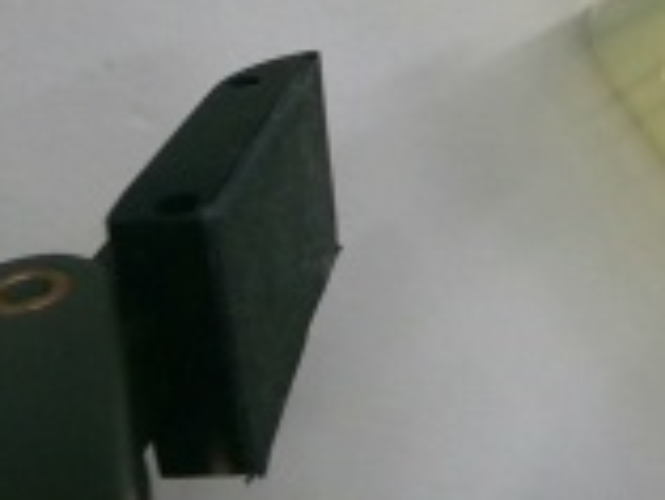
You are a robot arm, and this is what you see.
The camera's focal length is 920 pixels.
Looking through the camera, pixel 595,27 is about 0.18 meters away.
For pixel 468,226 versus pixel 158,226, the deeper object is pixel 468,226.
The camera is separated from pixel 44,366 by 0.07 meters.
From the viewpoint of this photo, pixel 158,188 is 0.08 meters away.
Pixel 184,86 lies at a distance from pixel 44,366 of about 0.09 meters.
